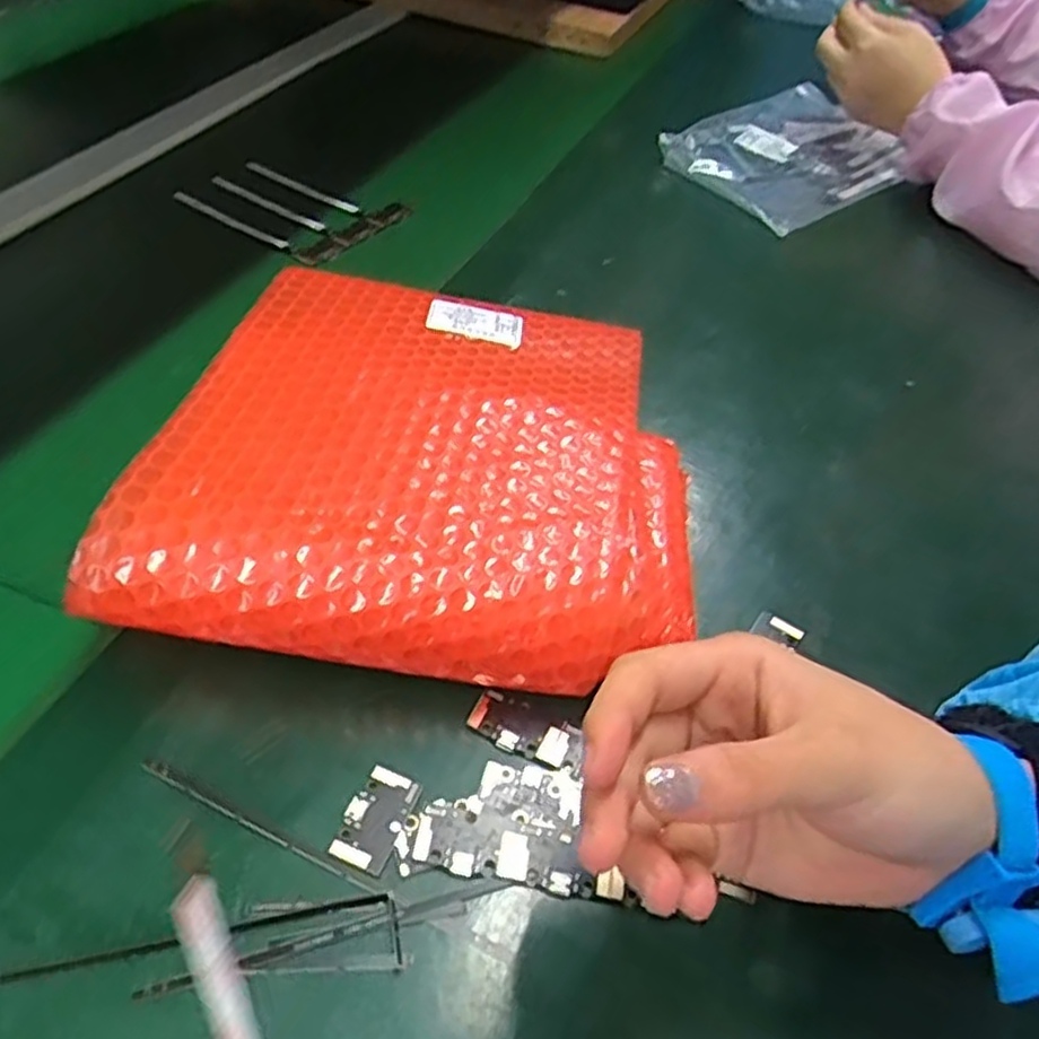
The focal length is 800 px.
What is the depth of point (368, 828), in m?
0.300
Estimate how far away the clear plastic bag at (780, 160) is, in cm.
69.8
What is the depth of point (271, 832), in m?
0.290
